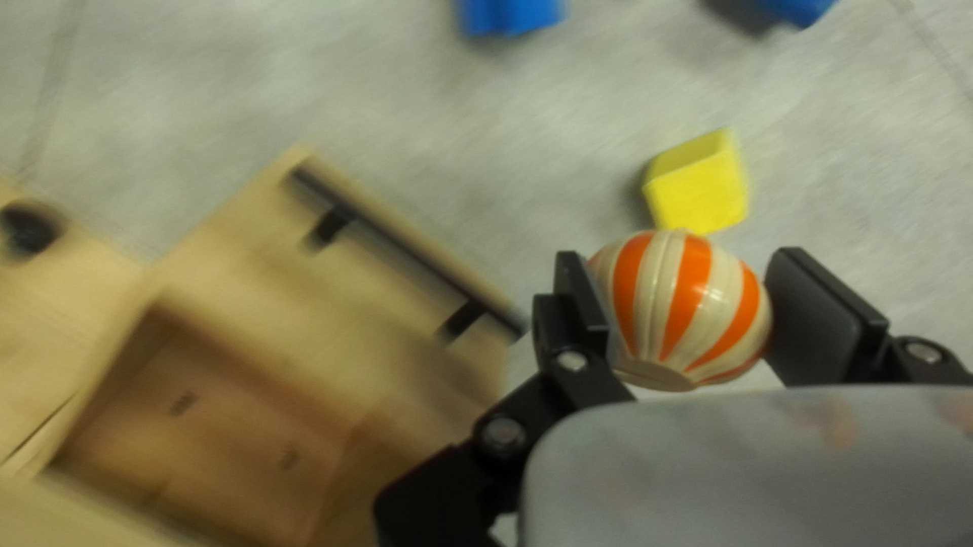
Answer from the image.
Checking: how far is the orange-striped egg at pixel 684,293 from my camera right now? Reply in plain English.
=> In camera coordinates, the orange-striped egg at pixel 684,293 has a depth of 13.7 cm.
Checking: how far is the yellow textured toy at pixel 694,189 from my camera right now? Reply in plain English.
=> In camera coordinates, the yellow textured toy at pixel 694,189 has a depth of 26.0 cm.
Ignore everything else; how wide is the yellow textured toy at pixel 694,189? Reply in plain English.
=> A grasp on the yellow textured toy at pixel 694,189 requires a jaw opening of about 4.6 cm.
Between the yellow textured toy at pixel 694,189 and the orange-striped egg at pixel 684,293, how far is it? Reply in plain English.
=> The direct distance between the orange-striped egg at pixel 684,293 and the yellow textured toy at pixel 694,189 works out to 14.2 cm.
